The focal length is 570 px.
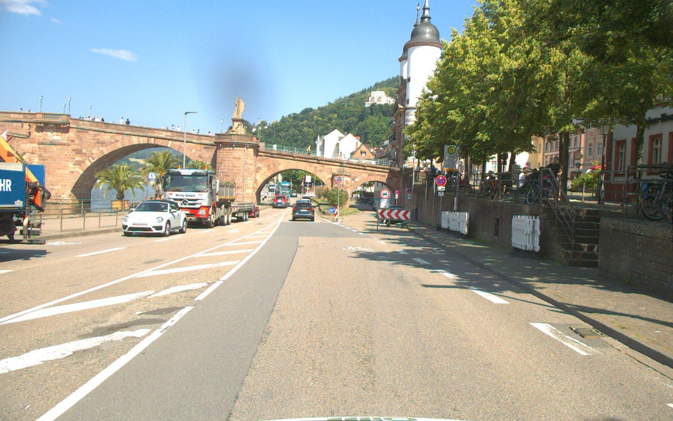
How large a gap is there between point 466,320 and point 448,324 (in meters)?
0.35

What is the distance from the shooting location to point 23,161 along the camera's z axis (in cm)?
1403

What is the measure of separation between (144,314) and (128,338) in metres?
1.34

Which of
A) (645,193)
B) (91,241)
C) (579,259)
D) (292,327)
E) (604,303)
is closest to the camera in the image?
(292,327)

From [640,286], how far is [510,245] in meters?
9.28

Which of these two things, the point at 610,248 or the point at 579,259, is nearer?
the point at 610,248

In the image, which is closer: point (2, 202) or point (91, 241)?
point (2, 202)

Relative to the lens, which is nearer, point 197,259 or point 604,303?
point 604,303

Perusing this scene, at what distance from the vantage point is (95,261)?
13537 mm

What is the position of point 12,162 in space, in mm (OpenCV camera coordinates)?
(-7903, -1011, 13570)

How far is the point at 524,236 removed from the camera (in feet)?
51.8

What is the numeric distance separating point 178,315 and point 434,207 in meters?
32.1

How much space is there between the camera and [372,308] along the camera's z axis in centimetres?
808

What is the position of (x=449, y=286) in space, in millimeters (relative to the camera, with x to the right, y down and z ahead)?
(1944, 1362, 10268)

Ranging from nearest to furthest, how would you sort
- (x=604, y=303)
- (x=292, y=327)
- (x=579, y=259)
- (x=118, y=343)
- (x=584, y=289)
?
1. (x=118, y=343)
2. (x=292, y=327)
3. (x=604, y=303)
4. (x=584, y=289)
5. (x=579, y=259)

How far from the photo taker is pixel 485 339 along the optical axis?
632cm

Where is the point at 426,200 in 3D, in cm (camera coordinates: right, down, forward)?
(635, -48, 4265)

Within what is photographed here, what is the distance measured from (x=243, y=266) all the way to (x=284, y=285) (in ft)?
9.45

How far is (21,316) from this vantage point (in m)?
6.94

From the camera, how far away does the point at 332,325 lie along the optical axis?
22.6 ft

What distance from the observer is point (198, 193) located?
3058 cm

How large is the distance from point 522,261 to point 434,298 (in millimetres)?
5594

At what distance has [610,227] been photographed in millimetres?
11631
